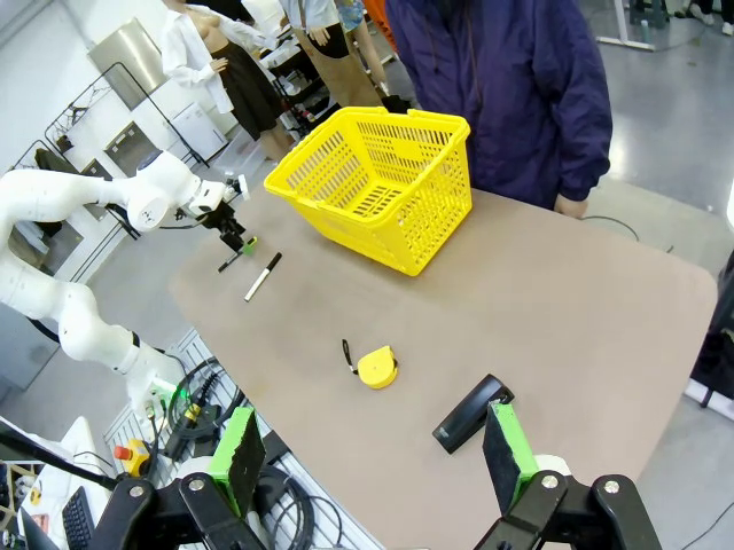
Can you see whether the spot at pixel [59, 402] or the spot at pixel [491, 174] is farther from the camera? Answer: the spot at pixel [59, 402]
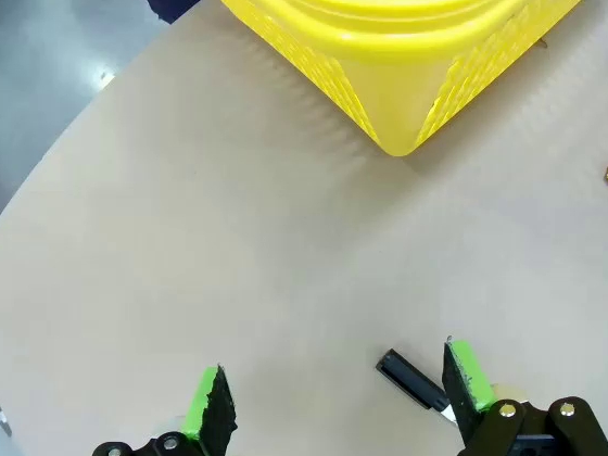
Can you see whether the spot at pixel [10, 124] or the spot at pixel [217, 228] is farther from the camera? Answer: the spot at pixel [10, 124]
